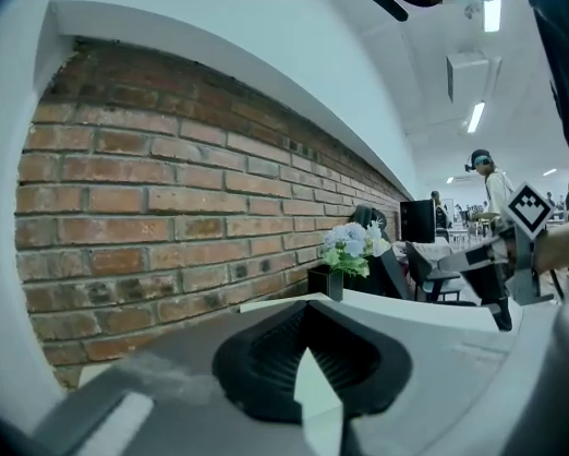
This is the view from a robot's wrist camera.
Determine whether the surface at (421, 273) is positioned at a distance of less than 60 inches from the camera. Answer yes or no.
yes
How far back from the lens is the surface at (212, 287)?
~14.6 inches
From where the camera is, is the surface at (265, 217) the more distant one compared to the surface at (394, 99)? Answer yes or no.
no
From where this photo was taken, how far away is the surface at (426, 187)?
~121.7 inches
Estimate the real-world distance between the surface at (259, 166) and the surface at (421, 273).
~51.2 inches
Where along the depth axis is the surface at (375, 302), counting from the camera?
~18.3 inches
